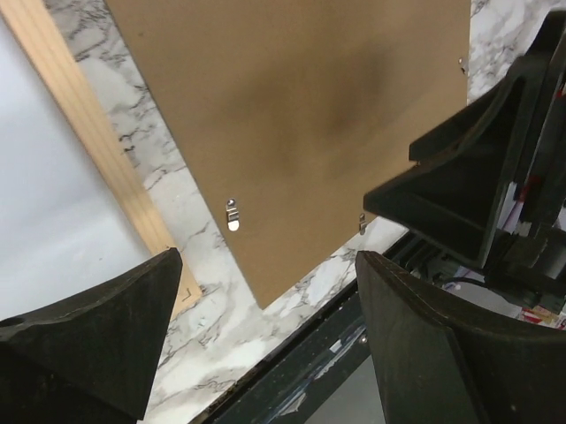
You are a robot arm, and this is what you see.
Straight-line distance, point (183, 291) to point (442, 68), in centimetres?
30.8 cm
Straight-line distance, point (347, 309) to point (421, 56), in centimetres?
26.4 cm
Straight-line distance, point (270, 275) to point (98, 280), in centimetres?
13.1 cm
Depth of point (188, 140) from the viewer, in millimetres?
207 mm
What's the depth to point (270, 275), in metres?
0.290 m
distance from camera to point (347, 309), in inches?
15.2 in
